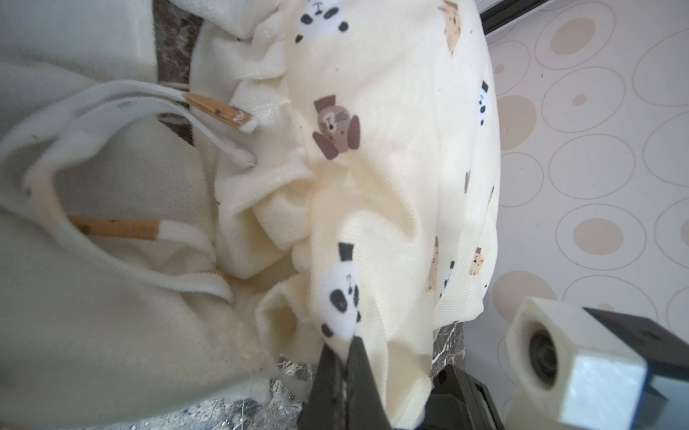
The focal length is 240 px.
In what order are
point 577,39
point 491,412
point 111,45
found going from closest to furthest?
point 111,45 → point 491,412 → point 577,39

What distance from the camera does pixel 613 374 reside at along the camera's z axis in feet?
0.242

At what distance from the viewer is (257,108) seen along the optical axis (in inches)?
4.48

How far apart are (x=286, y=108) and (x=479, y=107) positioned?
0.612 ft

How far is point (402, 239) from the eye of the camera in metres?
0.106

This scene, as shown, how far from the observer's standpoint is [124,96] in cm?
10.3

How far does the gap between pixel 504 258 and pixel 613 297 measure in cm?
15.7

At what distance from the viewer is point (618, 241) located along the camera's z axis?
393mm

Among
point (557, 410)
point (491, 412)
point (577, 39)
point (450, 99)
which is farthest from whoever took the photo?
point (577, 39)

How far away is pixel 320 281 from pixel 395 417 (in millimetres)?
69

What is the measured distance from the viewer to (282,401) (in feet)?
0.646

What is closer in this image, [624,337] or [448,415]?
[624,337]

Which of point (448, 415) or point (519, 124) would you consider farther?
point (519, 124)

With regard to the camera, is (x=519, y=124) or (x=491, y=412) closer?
(x=491, y=412)

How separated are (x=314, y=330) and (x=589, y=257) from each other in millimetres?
547

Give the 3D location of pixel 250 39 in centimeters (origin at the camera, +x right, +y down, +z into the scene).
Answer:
(-5.3, -9.6, 14.1)

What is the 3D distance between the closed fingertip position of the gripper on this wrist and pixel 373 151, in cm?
8.0

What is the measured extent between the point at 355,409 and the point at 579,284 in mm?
551

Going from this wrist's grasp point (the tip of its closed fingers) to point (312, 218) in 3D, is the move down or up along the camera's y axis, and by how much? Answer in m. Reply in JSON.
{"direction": "up", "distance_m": 0.049}

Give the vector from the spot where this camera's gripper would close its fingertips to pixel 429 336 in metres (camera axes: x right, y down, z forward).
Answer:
(0.045, 0.010, 0.030)

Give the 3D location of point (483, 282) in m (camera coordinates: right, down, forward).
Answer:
(0.164, 0.075, 0.280)

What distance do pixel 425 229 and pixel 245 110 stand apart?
0.331 ft

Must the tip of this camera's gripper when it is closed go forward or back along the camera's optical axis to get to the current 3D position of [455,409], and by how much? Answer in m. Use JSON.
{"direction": "forward", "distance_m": 0.032}

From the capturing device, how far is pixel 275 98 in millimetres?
116

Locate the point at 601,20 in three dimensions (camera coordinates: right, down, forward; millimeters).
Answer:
(453, -316, 418)

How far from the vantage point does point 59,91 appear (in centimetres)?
9.3

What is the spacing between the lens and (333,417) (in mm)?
61
